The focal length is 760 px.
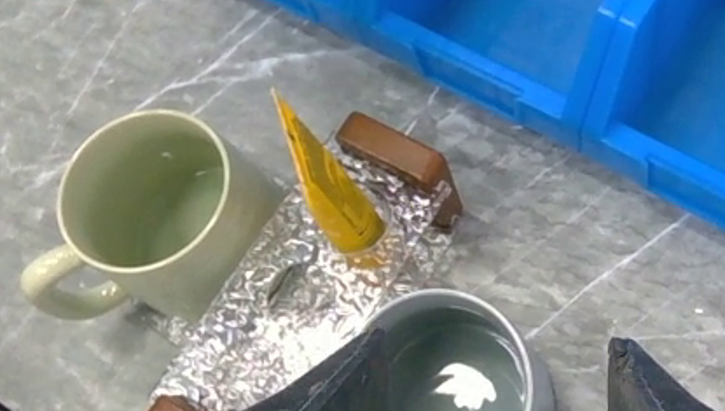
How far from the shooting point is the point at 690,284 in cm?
40.9

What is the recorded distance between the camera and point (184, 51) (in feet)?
1.834

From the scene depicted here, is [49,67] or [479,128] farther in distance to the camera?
[49,67]

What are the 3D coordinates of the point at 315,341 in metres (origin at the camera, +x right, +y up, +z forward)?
(-0.022, -0.068, 0.385)

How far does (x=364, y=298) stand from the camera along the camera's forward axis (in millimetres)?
387

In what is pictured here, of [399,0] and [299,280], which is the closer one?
[299,280]

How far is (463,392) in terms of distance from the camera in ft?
1.374

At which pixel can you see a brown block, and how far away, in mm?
(397, 153), 400 mm

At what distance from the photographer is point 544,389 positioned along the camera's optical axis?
0.370 meters

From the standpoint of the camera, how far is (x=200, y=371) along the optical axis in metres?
0.391

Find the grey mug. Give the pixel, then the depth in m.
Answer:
(458, 397), 0.419 m

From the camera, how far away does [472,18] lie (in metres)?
0.509

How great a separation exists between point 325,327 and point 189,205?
151 mm

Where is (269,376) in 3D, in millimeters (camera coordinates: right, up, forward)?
(-43, -82, 375)

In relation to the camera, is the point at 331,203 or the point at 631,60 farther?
the point at 631,60

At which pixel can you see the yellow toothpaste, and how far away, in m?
(327,184), 0.344 m

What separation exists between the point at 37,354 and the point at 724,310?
41.0 cm

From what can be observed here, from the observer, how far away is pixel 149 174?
0.470 metres

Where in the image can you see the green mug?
(144, 196)

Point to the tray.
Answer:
(275, 310)

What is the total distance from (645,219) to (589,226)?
34 millimetres

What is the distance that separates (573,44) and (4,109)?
38.8cm
